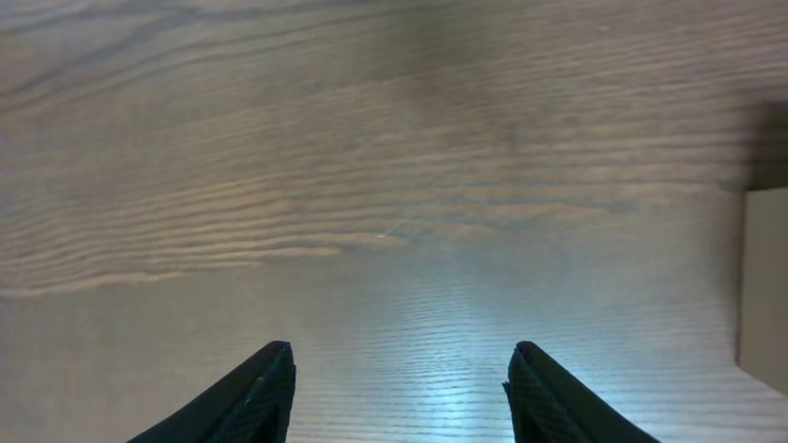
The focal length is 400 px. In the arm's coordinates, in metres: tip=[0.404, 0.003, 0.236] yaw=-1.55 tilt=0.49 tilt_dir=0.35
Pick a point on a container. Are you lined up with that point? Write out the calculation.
Container: at (766, 289)
Spot straight below the gripper: (445, 264)
Error right in the picture ≈ 0.223 m
Error up in the picture ≈ -0.009 m
Picture right, in the arm's axes = (cos(yaw), sin(yaw)) = (cos(-1.55), sin(-1.55)) = (0.021, -1.000)
Picture up, in the arm's axes = (-sin(yaw), cos(yaw)) = (1.000, 0.021)
Move = error right × picture right + error up × picture up = 0.223 × (0.021, -1.000) + (-0.009) × (1.000, 0.021) = (-0.004, -0.223) m
Goal = tip + move = (0.404, 0.003) + (-0.004, -0.223) = (0.400, -0.220) m
Distance to move = √((-0.004)² + (-0.223)²) = 0.223 m
Lined up (within 0.02 m)? 0.223 ≥ 0.02, so no
